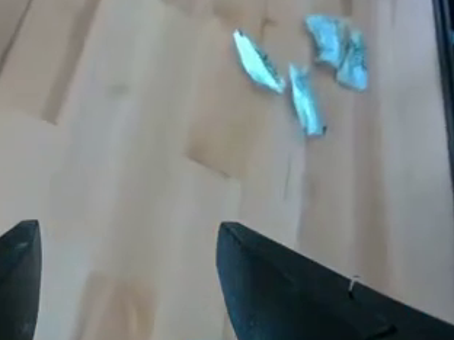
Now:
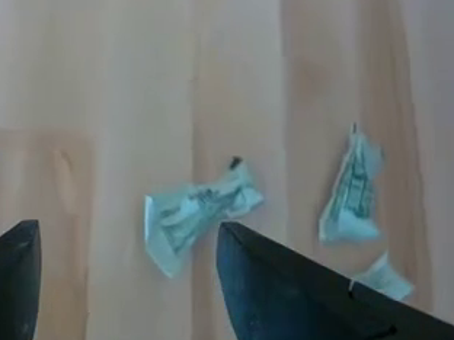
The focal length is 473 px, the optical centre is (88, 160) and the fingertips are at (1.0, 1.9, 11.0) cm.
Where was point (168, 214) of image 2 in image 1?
out of view
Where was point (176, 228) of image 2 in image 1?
out of view
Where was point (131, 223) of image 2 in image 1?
out of view
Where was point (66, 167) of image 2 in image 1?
[135, 311]
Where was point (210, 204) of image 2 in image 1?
out of view
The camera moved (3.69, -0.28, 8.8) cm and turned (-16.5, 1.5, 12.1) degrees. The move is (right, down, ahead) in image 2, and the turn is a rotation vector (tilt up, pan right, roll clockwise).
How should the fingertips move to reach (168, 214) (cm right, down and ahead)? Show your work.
Same point in image 1: out of view, so can't triangulate
Estimated depth ≈ 18.9 cm
Right of the camera = (x - centre x) · depth / focal length = (168 - 88) · 18.9 / 473 = 3.2 cm
Down from the camera = (y - centre y) · depth / focal length = (214 - 160) · 18.9 / 473 = 2.2 cm
Offset = (right, down, depth) - fingertips = (3.2, 2.2, 18.9) - (1.0, 1.9, 11.0) = (2.2, 0.3, 7.9) cm
Is that point where the fingertips would close? no
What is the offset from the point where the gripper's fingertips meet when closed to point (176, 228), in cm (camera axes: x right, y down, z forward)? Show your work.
Same point in image 1: out of view, so can't triangulate
Estimated depth ≈ 18.8 cm
Right of the camera = (x - centre x) · depth / focal length = (176 - 88) · 18.8 / 473 = 3.5 cm
Down from the camera = (y - centre y) · depth / focal length = (228 - 160) · 18.8 / 473 = 2.7 cm
Offset = (right, down, depth) - fingertips = (3.5, 2.7, 18.8) - (1.0, 1.9, 11.0) = (2.5, 0.8, 7.8) cm
Is that point where the fingertips would close? no
